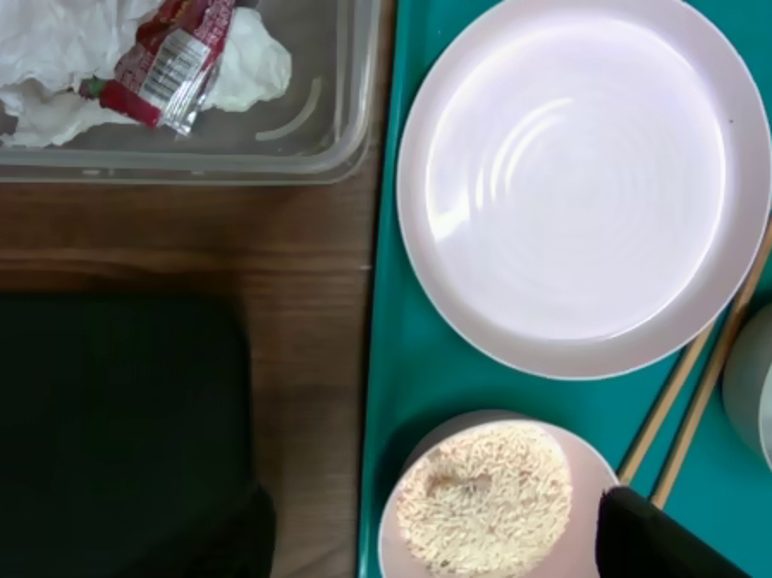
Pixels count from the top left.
Query: Would a small pan to the right move the white plate @ (587, 153) closer to the edge of the picture?
Result: No.
Query: Would taping a card over the right half of the image leave the white plate @ (587, 153) mostly uncovered?
Result: No.
